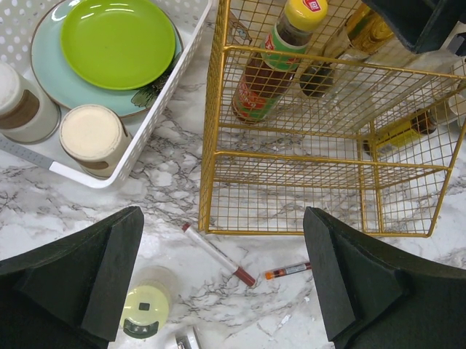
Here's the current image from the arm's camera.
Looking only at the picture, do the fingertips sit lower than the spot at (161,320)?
no
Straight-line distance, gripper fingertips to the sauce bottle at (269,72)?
185 millimeters
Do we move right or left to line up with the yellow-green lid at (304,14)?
right
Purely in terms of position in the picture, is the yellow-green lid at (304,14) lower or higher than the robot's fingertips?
higher
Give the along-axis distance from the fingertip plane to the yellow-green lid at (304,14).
154 millimeters
